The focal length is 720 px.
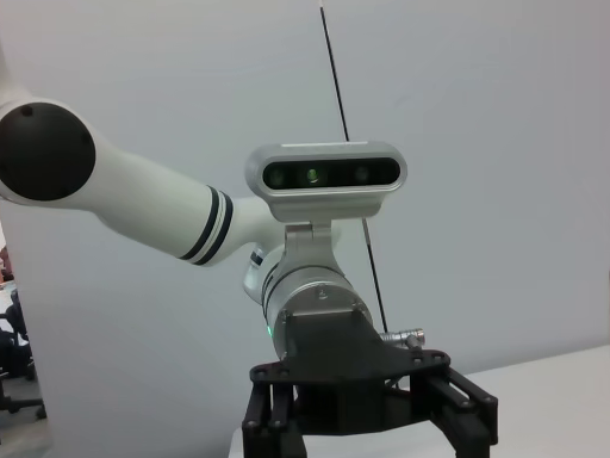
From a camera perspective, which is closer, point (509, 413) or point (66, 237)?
point (509, 413)

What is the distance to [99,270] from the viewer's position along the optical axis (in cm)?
81.3

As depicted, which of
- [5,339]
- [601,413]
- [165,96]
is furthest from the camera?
[5,339]

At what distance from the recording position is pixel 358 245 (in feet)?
2.734

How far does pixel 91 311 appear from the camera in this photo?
2.679 ft

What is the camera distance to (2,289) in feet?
14.797

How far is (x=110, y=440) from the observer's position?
828 mm

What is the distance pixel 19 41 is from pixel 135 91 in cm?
13.0

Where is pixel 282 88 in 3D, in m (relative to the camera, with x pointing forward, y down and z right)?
(0.812, -0.158, -0.025)

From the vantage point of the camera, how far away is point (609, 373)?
731 millimetres

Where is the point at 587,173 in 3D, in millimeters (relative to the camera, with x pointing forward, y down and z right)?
(833, -64, 327)

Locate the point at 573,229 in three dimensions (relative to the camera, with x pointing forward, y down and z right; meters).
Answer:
(0.837, 0.001, 0.312)

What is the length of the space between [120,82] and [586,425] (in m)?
0.580

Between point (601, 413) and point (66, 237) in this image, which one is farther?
point (66, 237)

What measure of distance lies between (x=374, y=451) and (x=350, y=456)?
0.072 feet

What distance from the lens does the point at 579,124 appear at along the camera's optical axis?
2.714ft

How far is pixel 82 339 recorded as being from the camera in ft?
2.685

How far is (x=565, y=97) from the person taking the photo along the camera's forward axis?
824 millimetres

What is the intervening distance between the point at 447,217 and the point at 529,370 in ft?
0.627

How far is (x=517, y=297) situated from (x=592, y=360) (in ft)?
0.350

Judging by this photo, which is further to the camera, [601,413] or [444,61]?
[444,61]

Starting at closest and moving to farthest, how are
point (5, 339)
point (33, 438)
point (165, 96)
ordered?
point (165, 96)
point (33, 438)
point (5, 339)

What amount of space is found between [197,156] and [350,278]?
22.4 centimetres
